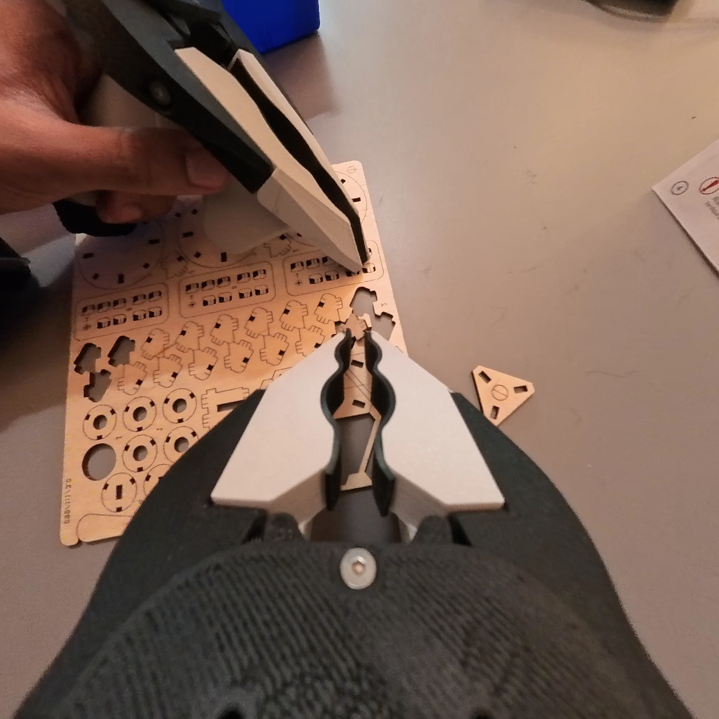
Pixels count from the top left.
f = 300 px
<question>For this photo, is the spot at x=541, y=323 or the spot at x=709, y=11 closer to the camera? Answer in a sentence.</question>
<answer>For the spot at x=541, y=323 versus the spot at x=709, y=11, closer to the camera is the spot at x=541, y=323.</answer>
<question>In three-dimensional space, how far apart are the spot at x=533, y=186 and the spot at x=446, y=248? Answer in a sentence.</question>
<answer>A straight line from the spot at x=533, y=186 to the spot at x=446, y=248 would be 2.6 in long.</answer>
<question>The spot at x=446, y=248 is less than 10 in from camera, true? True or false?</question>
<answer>True</answer>
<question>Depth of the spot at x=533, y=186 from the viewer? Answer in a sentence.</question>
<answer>The depth at the spot at x=533, y=186 is 7.0 in.</answer>
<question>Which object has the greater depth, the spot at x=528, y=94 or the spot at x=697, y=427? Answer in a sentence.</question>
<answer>Comparing the spot at x=528, y=94 with the spot at x=697, y=427, the object at greater depth is the spot at x=528, y=94.</answer>
